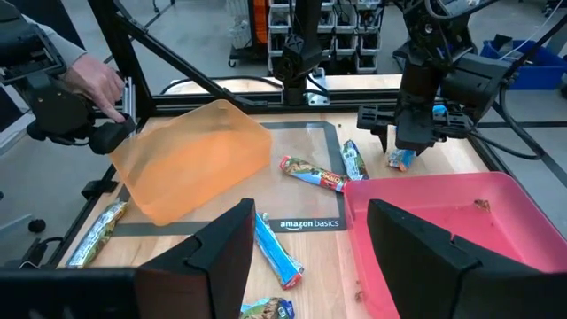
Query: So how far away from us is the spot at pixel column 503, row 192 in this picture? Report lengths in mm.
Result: 436 millimeters
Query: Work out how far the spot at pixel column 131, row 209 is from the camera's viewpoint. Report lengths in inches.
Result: 19.5 inches
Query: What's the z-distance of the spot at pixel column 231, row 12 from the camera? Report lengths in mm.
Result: 2566 millimeters
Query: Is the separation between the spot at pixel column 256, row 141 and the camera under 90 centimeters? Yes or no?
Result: yes
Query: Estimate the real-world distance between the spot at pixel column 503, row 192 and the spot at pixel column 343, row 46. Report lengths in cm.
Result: 201.3 centimeters
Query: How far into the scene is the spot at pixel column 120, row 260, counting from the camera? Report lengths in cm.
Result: 42.6 centimeters
